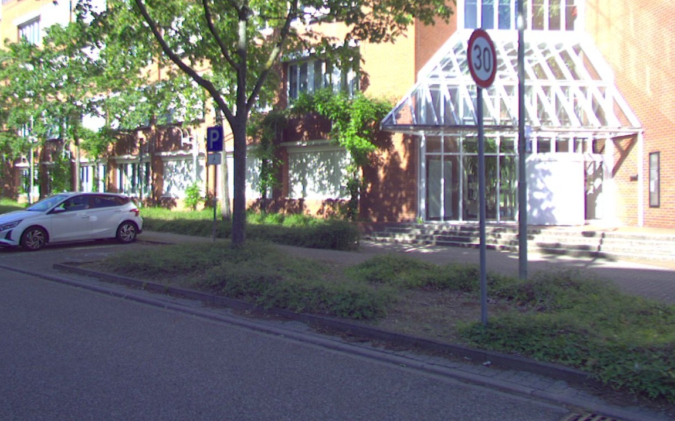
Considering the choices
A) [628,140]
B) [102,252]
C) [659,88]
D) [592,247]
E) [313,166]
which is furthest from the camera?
[313,166]

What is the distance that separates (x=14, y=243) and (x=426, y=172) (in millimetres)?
12692

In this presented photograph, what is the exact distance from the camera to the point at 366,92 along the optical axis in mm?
21210

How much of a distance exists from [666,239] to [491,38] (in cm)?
1121

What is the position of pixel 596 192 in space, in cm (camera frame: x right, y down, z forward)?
(936, -64, 2168)

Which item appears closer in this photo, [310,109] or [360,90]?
[360,90]

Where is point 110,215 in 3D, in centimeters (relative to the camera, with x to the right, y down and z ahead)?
(-626, 14, 1587)

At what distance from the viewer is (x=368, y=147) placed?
797 inches

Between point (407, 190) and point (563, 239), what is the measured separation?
560cm

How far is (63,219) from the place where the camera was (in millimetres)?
14823

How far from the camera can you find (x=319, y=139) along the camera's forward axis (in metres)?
22.5

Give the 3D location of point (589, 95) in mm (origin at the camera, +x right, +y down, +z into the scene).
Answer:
(8709, -3886, 20552)

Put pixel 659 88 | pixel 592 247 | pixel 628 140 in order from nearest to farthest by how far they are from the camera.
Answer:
pixel 592 247, pixel 659 88, pixel 628 140

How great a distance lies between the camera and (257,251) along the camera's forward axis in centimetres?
1074

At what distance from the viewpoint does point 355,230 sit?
16226 millimetres

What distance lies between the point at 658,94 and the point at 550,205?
177 inches

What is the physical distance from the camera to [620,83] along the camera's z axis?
2010 centimetres

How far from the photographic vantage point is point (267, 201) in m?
24.7

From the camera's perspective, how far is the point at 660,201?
1822cm

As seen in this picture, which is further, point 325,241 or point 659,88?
point 659,88

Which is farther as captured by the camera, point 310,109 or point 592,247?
point 310,109

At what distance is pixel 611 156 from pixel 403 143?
23.8 feet

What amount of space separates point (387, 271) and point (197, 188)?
724 inches
